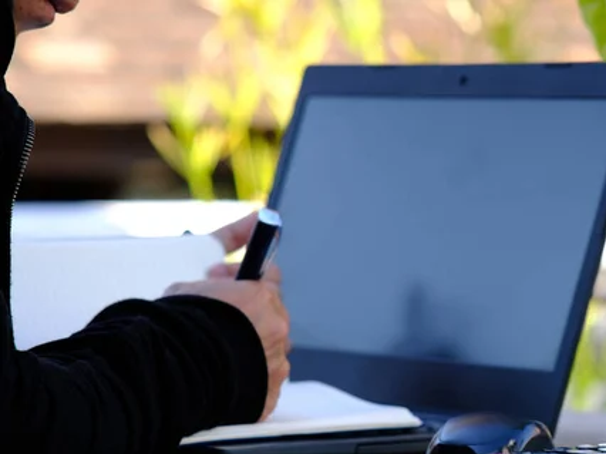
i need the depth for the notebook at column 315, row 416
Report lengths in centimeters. ~139.4 cm
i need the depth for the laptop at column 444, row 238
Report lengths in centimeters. ~156.1 cm
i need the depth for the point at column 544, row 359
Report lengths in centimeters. ~148.4 cm
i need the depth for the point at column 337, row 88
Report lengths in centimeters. ~170.9 cm
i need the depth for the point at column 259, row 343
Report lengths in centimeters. ~131.7 cm
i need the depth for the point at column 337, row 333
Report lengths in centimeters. ~161.5 cm
